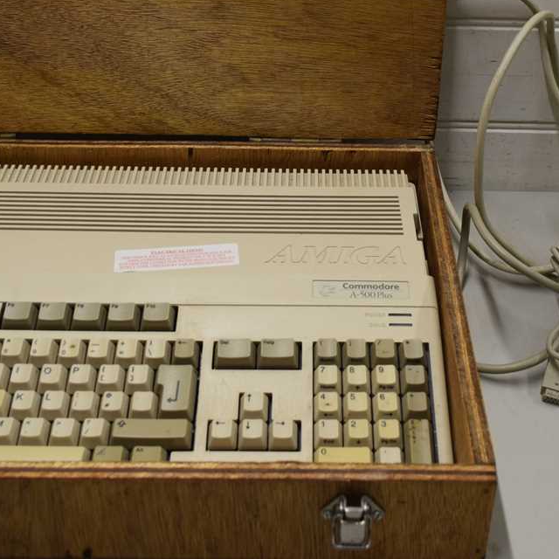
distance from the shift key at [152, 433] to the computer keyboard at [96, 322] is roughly 10.2 centimetres
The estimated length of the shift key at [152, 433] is 5.0 centimetres.
